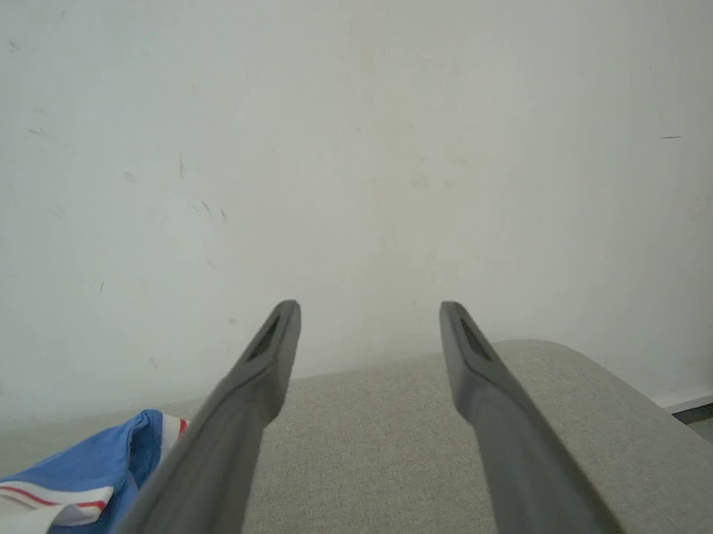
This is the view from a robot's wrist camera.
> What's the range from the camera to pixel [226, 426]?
7.3 centimetres
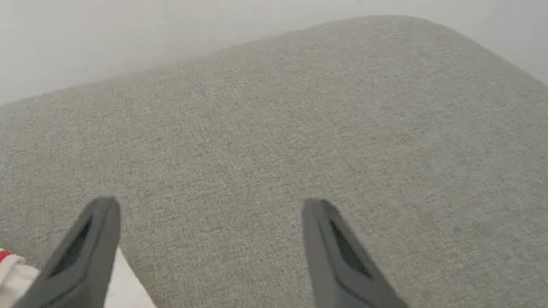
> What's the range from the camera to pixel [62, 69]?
45.9 centimetres
